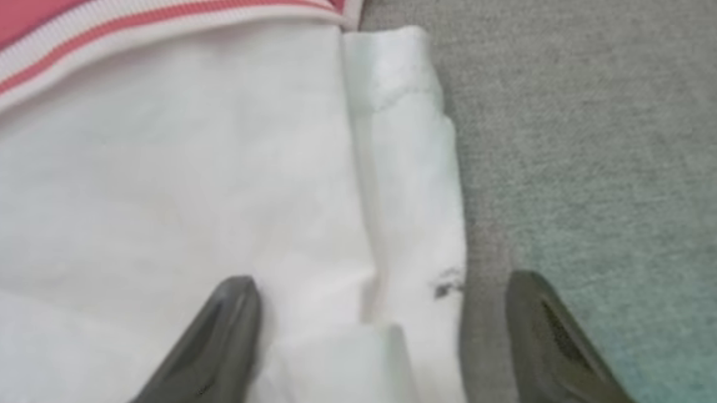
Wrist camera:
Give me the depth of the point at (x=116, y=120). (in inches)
Somewhere near 4.6in.
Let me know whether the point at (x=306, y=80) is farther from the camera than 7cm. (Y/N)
Y
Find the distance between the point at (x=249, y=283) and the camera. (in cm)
Roughly 9.9cm from the viewpoint.
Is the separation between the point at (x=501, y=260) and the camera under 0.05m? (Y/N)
N
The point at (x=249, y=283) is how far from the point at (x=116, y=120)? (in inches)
I get 1.7in.
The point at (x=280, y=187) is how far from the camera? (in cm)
Looks like 11.1cm.
